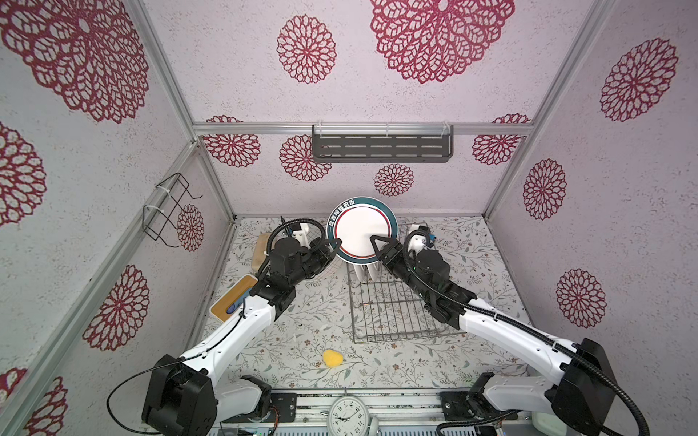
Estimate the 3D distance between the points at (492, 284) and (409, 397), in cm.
51.5
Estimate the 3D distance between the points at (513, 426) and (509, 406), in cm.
22.3
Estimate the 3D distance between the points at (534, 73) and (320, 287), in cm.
97.9
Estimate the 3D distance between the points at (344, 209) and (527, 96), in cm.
71.3
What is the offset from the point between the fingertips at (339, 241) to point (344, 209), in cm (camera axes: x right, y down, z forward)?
1.4, -9.1, 1.3
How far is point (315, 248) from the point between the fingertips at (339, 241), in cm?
10.7
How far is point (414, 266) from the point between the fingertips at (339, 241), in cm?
25.9
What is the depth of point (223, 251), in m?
1.147
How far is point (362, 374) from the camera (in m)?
0.818
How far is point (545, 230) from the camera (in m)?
0.930
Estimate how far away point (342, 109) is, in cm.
91.0
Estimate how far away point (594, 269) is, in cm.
75.0
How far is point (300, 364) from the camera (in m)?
0.834
